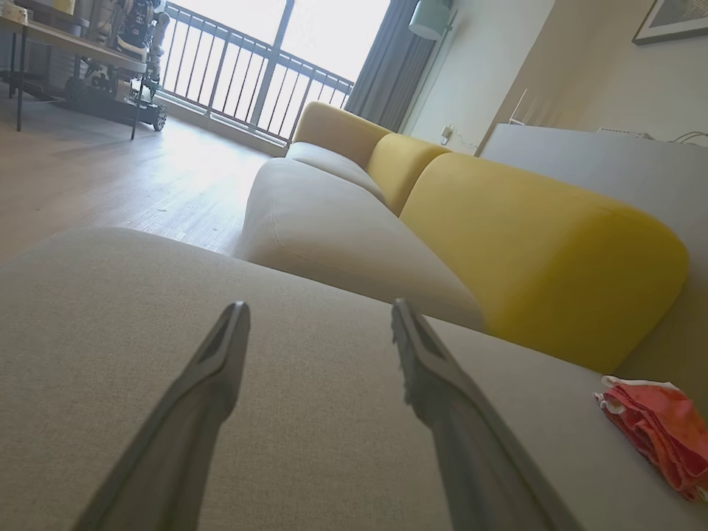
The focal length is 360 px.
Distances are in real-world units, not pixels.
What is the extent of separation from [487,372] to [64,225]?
127.6 centimetres

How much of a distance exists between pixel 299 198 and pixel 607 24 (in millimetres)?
1897

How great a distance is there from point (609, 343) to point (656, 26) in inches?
58.90

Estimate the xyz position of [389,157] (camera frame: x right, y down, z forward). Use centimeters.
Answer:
(23.0, -71.2, 244.6)

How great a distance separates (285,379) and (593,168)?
4.407ft

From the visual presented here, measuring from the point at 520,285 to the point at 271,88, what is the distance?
3719 millimetres

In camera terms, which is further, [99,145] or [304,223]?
[99,145]

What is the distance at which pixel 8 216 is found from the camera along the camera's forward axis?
97.3cm

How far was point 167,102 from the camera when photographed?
350.7 cm

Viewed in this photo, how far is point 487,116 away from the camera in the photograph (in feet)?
6.849

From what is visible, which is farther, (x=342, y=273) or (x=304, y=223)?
(x=304, y=223)

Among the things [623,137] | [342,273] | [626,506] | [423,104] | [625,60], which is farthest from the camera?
[423,104]

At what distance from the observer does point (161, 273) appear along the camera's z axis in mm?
384

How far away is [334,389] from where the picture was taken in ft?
1.062

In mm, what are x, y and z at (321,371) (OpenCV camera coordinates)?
(-31, 101, 339)

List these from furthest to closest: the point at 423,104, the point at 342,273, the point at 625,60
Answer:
the point at 423,104 > the point at 625,60 > the point at 342,273

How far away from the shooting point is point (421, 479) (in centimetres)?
27.9

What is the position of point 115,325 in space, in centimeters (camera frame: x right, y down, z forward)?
(-20.3, 5.1, 28.4)

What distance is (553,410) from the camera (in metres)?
0.465

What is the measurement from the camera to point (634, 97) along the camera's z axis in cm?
157.4

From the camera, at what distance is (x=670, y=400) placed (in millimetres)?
507

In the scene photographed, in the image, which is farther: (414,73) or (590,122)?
(414,73)

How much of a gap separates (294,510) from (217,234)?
4.584 feet
